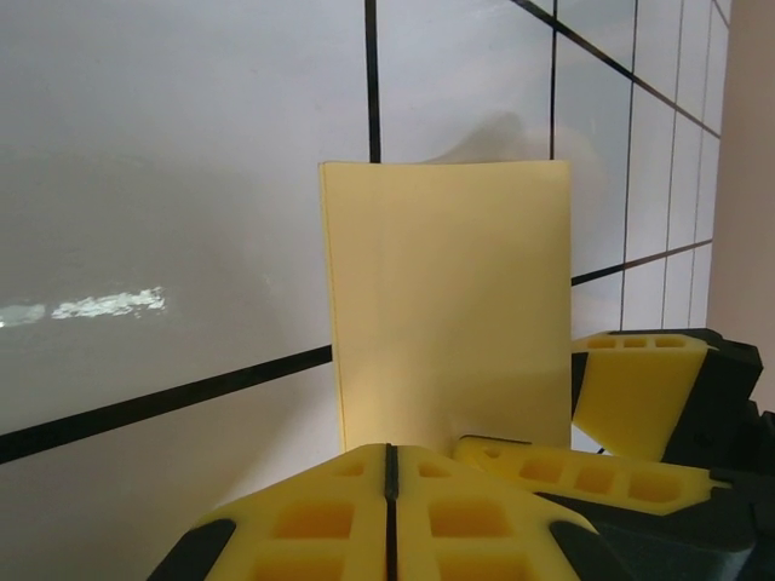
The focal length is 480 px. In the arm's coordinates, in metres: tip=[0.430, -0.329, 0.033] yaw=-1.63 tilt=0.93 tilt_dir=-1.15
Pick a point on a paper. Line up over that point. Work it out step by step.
Paper: pixel (447, 303)
Spot straight below the gripper: (319, 440)
Gap right in the image ≈ 0.039 m
Gap up in the image ≈ 0.028 m
Image right, in the arm's axes = (cos(yaw), sin(yaw)) = (cos(-1.63), sin(-1.63)) = (-0.059, -0.998)
Image up, in the arm's axes = (-sin(yaw), cos(yaw)) = (0.998, -0.059)
Move = gap right × image right + gap up × image up = 0.039 × (-0.059, -0.998) + 0.028 × (0.998, -0.059) = (0.026, -0.041) m
New position = tip + move = (0.430, -0.329) + (0.026, -0.041) = (0.456, -0.370) m
Distance to move = √(0.026² + (-0.041)²) = 0.049 m
Already lined up (within 0.02 m)? 0.049 ≥ 0.02, so no
